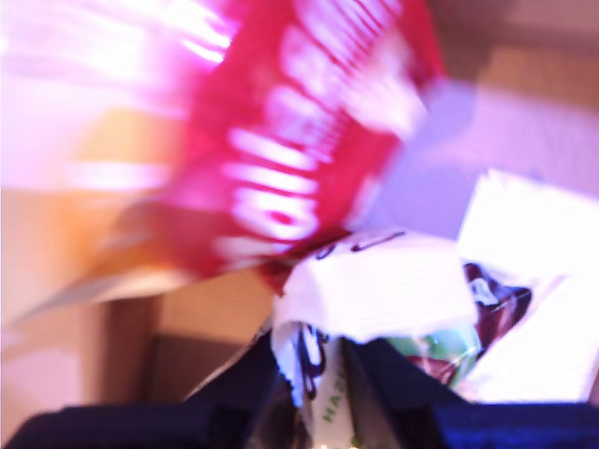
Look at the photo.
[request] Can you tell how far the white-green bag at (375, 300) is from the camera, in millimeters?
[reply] It's 101 mm away.
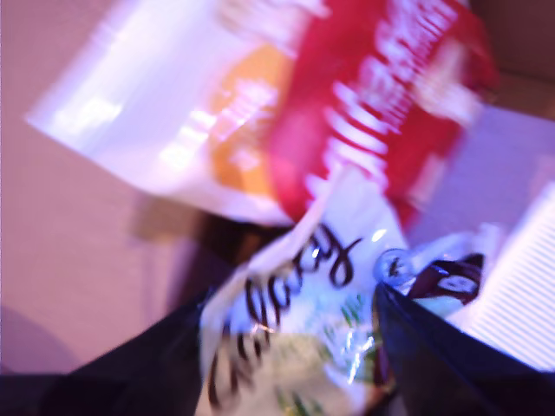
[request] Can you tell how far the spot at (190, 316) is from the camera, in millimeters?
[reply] It's 108 mm away.
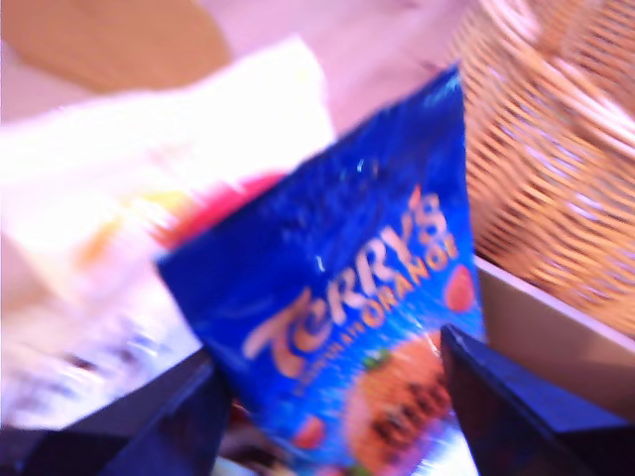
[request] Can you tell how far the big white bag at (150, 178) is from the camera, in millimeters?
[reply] It's 148 mm away.
